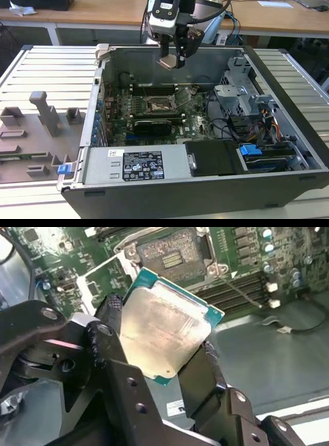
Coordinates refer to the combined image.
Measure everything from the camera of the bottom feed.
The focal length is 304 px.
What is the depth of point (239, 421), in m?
0.099
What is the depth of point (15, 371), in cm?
9.8
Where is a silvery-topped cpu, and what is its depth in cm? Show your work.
Position in the image: (165, 326)
Endpoints: (122, 308), (196, 350)
Size in pixels = √((196 - 122)² + (350 - 308)²) = 85 px
Real size ≈ 4.1 cm
Depth = focal length · real size / size in pixels = 304 · 4.1 / 85 = 14.7 cm
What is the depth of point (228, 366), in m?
0.293
